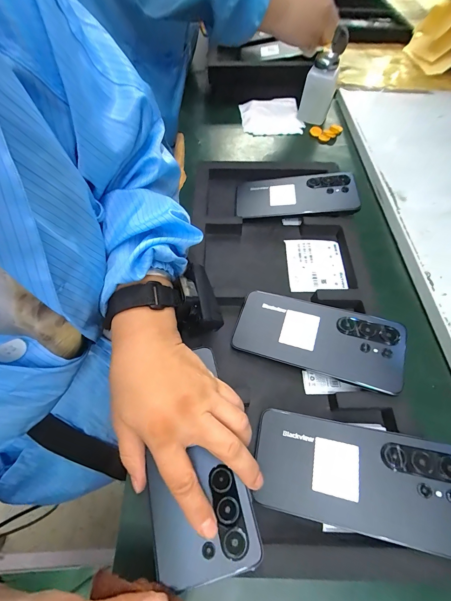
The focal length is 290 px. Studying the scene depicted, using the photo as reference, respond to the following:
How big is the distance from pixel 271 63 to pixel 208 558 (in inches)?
28.82

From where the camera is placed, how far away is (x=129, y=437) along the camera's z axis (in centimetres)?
22.8

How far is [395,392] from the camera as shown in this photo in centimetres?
26.4

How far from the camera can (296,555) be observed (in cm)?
21.4

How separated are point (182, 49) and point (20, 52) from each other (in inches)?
17.98

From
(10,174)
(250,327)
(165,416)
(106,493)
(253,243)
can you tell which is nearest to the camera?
(10,174)

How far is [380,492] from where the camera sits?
0.231 metres

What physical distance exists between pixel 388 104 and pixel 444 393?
0.614m

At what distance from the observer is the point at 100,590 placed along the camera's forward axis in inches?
7.43

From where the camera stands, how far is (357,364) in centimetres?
28.3

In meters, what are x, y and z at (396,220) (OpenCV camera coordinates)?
(0.242, -0.114, 0.405)

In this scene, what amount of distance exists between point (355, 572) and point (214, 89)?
73.7 centimetres

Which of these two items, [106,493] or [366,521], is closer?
[366,521]

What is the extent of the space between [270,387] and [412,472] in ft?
0.435

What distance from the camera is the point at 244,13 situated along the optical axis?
383 mm

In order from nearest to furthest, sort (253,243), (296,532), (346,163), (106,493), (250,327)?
(296,532), (250,327), (253,243), (346,163), (106,493)

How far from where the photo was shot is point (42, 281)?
0.600 feet

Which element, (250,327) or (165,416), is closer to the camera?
(165,416)

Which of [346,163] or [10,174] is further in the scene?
[346,163]

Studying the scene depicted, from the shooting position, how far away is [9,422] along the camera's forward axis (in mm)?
210

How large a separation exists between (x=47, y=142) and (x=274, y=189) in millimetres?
311

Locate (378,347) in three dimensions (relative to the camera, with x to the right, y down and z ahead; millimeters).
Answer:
(154, 47, 288)

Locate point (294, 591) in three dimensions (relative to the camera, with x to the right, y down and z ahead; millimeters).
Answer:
(54, 229, 227)
